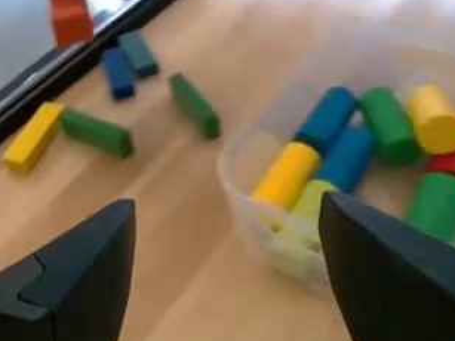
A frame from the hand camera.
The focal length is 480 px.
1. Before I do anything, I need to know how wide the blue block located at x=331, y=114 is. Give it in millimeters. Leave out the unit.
27
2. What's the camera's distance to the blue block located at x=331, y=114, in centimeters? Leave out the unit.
37.5
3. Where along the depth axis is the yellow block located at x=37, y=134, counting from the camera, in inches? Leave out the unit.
17.5
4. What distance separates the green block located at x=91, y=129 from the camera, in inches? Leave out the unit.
16.8
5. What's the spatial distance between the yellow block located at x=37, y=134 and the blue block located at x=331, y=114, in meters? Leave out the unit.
0.258
